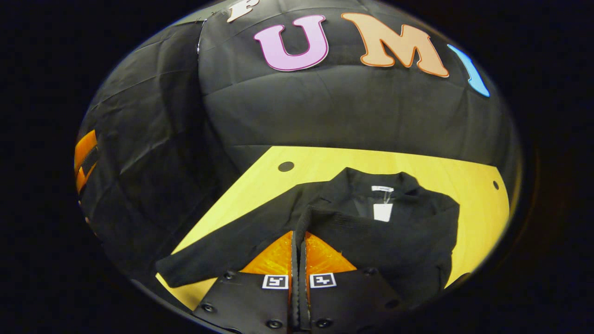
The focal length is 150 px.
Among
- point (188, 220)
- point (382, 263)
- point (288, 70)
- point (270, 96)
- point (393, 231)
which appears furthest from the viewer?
point (188, 220)

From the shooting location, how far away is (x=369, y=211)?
0.911 ft

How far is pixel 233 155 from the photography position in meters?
0.817

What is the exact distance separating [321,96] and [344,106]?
0.293 feet

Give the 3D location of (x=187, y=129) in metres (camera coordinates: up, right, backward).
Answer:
(0.297, -0.536, -0.590)

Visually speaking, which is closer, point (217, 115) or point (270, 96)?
point (270, 96)

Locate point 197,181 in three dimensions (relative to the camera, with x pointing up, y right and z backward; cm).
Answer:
(0.0, -50.7, -69.2)

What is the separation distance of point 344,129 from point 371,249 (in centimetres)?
47.4

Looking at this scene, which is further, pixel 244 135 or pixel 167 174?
pixel 244 135

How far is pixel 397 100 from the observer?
0.355m

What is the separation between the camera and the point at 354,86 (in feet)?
1.277

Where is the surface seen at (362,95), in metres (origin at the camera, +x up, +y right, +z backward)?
(0.325, 0.230, -0.401)

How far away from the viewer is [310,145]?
24.36 inches

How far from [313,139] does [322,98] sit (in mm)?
197

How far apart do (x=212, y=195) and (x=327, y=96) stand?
31.49 inches

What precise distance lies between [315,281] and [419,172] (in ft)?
1.465

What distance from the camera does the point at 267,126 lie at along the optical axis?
0.629m

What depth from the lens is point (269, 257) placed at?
0.093m

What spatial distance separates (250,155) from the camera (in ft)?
2.546

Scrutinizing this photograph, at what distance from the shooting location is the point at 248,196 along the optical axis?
37.6cm

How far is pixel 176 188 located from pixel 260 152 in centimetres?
47.4

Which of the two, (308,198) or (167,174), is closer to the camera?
(308,198)

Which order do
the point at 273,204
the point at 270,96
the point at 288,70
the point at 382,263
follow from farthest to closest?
the point at 270,96 > the point at 288,70 > the point at 273,204 > the point at 382,263
